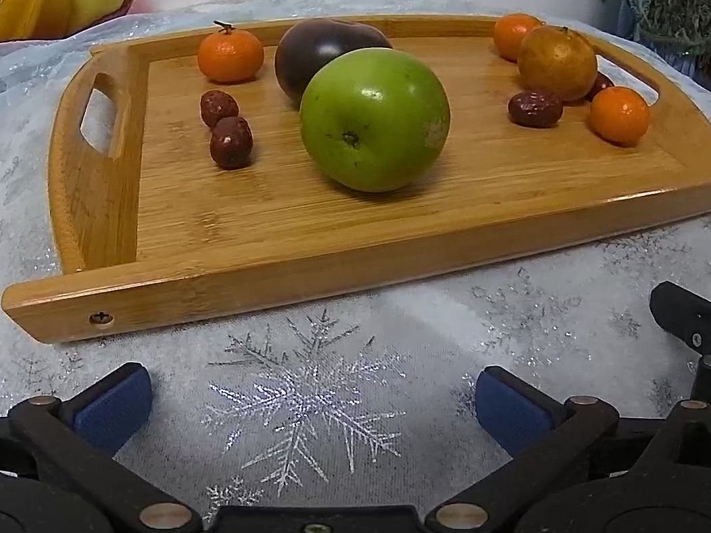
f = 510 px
Suppose someone rolled the green apple directly at the tangerine near 617,119. Would it head toward the left or right of the photo? Answer: right
Sweeping a sheet leftward across the whole view, which ends up covered first: the tangerine near 617,119 or the green apple? Answer: the tangerine
